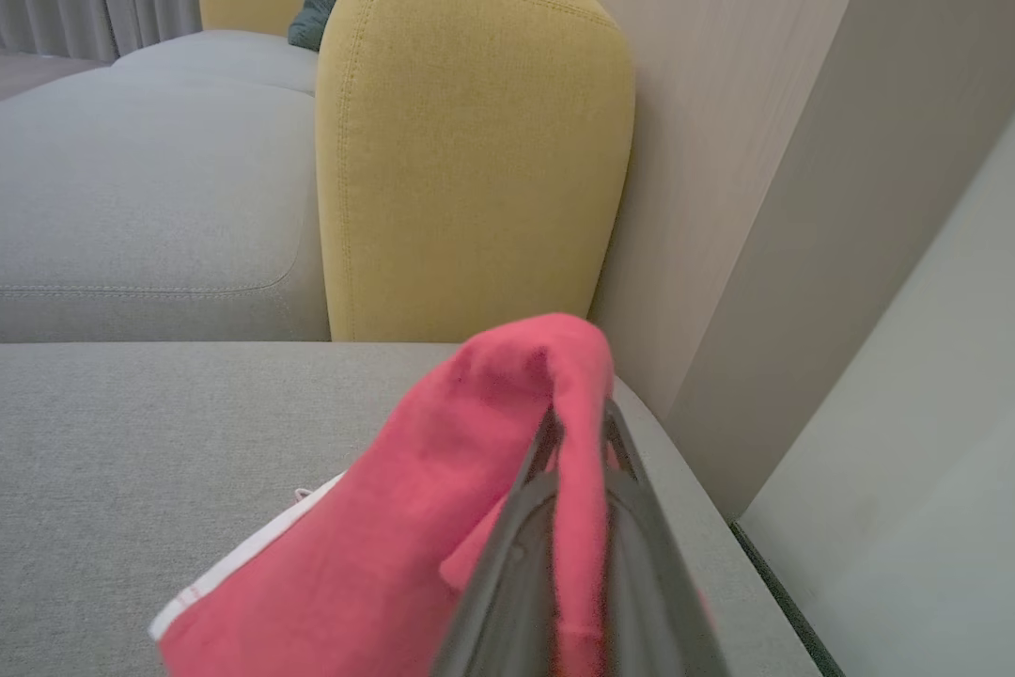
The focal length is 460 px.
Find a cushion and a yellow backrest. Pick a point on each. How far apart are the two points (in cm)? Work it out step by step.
Cushion: at (148, 241), depth ≈ 48.1 cm
Yellow backrest: at (477, 87), depth ≈ 39.9 cm
Offset across the image ≈ 38.9 cm
Depth offset = 48.1 - 39.9 = 8.2 cm
Distance = √(offset across the image² + depth offset²) = √(38.9² + 8.2²) = 39.8 cm
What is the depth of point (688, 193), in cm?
44.1
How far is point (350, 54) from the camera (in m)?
0.38
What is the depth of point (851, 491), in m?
0.54
